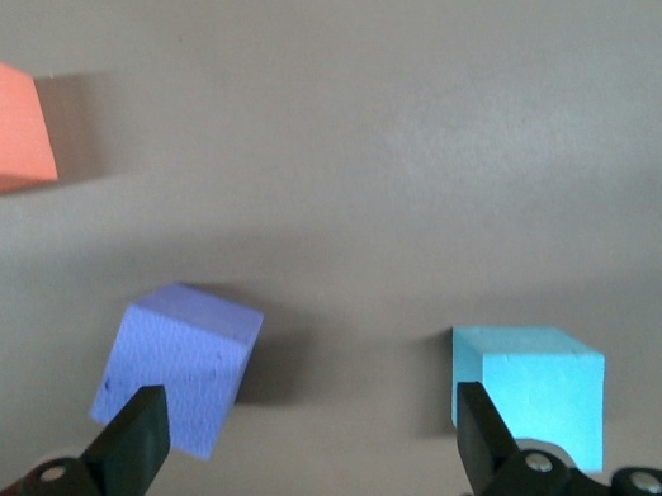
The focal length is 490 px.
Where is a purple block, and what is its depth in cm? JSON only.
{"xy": [184, 339], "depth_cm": 23.2}
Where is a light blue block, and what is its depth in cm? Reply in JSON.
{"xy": [539, 374], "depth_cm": 24.3}
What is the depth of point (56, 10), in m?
0.29
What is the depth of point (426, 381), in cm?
30.0
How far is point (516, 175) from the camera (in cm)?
29.9
